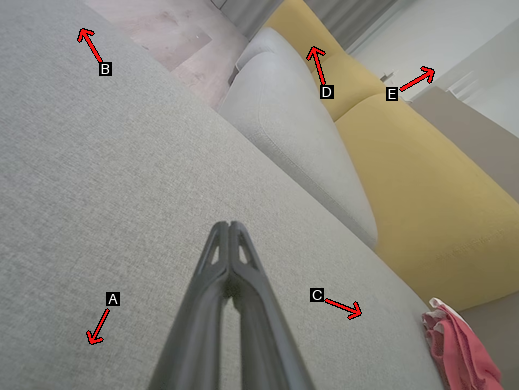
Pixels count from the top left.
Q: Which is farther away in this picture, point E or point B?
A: point E
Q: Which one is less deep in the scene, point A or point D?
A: point A
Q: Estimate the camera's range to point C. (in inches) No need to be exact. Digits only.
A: 13
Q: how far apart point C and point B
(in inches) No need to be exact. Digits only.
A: 18
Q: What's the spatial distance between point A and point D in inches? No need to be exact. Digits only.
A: 117
